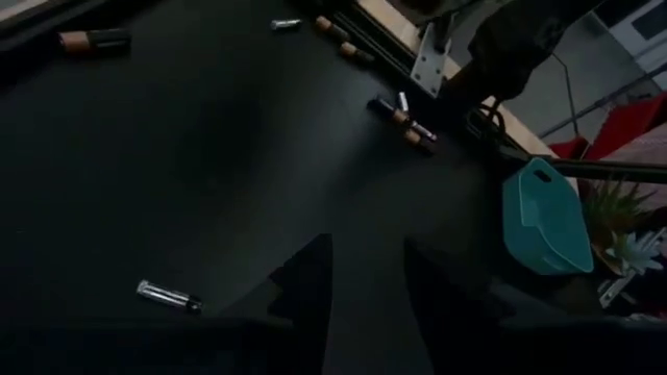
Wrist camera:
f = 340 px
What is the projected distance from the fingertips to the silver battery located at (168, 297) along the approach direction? 9.0cm
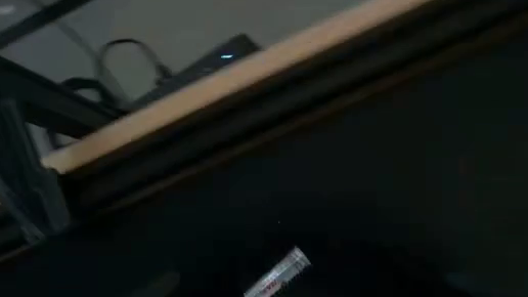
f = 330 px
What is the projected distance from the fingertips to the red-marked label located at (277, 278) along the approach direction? 3.6cm
